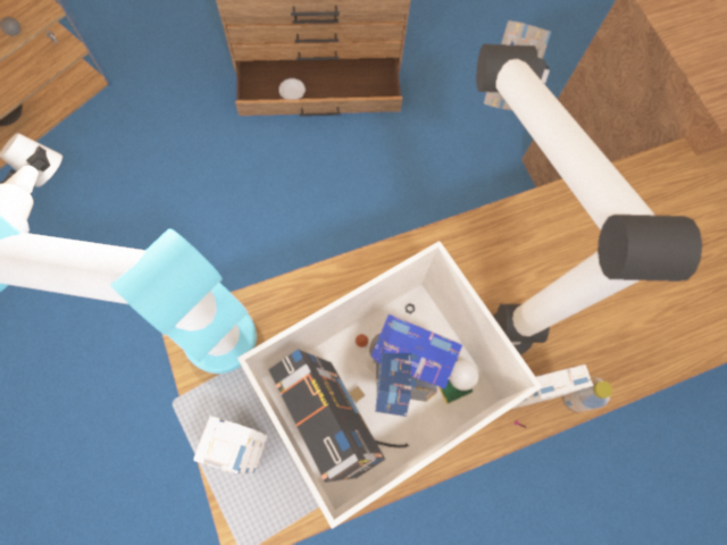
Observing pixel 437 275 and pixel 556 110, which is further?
pixel 437 275

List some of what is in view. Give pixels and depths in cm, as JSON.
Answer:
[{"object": "bottle", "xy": [588, 396], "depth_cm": 104.8}, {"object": "box", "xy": [559, 385], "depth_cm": 97.2}]

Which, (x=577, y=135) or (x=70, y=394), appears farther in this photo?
(x=70, y=394)

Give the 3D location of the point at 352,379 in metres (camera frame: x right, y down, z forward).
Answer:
(-0.022, 0.215, 1.140)

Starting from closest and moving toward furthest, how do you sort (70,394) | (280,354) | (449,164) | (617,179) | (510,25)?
(617,179)
(280,354)
(510,25)
(70,394)
(449,164)

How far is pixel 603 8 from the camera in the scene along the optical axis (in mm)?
2425

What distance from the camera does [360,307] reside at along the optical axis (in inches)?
42.30

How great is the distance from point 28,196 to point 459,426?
895 mm

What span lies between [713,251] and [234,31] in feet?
5.378

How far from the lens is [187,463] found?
177.2 centimetres

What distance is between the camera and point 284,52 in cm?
211.4

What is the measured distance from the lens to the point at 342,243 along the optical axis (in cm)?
203.1

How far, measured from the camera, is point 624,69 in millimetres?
1480

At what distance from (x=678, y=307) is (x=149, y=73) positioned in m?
2.010

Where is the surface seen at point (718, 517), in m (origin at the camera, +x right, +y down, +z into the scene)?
(1.112, 0.767, 1.784)

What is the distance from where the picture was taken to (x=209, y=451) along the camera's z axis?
909mm

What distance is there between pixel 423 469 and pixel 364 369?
0.222 metres

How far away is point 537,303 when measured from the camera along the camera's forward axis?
92.2cm
